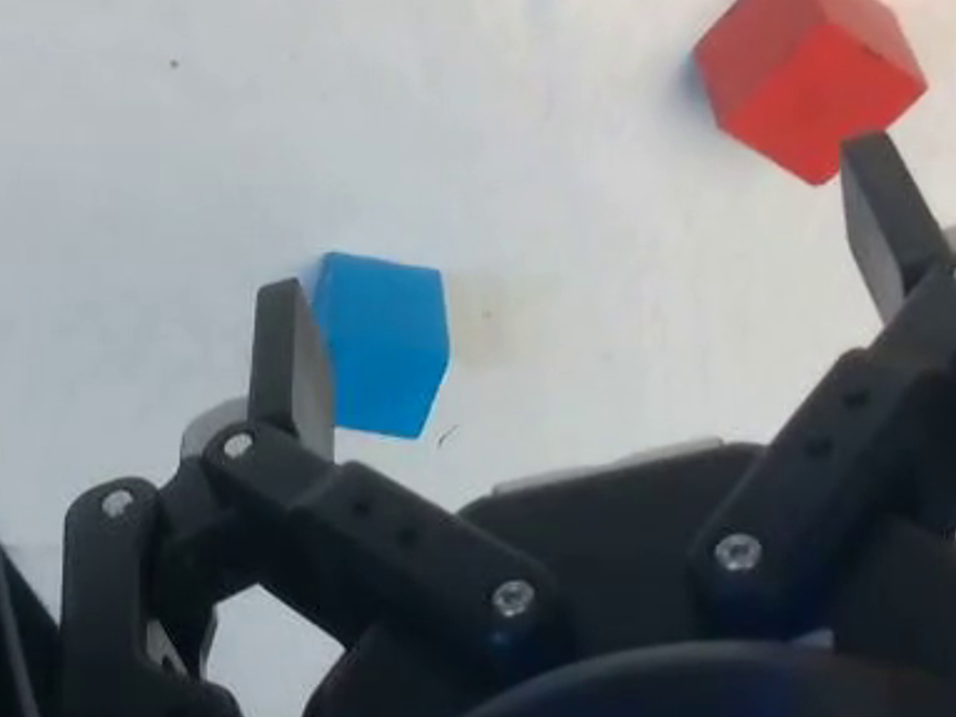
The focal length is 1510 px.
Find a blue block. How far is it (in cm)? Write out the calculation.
Position in the image: (378, 311)
Endpoints: (380, 261), (380, 433)
Size in pixels = 433 − 261 = 172 px
Real size ≈ 6.9 cm
Distance from the camera = focal length × real size / size in pixels = 1510 × 6.9 / 172 = 60.6 cm
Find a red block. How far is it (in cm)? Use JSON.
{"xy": [809, 68], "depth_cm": 48.6}
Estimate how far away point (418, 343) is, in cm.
58.2
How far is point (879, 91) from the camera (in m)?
0.49
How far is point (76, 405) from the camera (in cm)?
66.8
